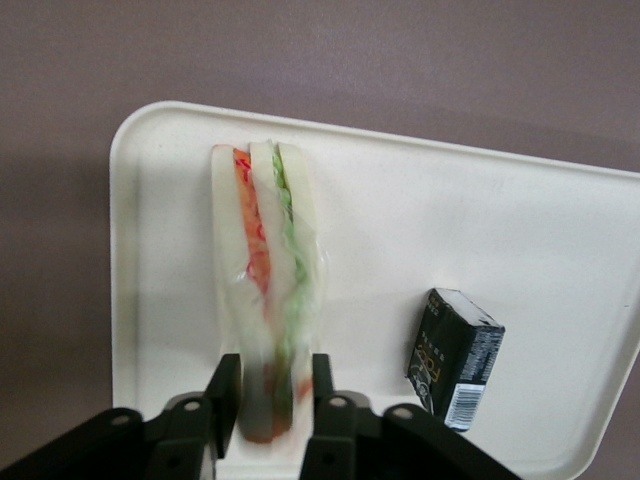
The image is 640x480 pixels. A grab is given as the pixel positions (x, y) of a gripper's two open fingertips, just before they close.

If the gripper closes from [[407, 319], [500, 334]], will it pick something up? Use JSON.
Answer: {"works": true}

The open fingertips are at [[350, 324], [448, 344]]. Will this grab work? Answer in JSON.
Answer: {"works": false, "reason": "finger_hits_object"}

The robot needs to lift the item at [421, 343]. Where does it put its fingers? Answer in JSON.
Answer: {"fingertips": [[425, 301], [497, 310]]}

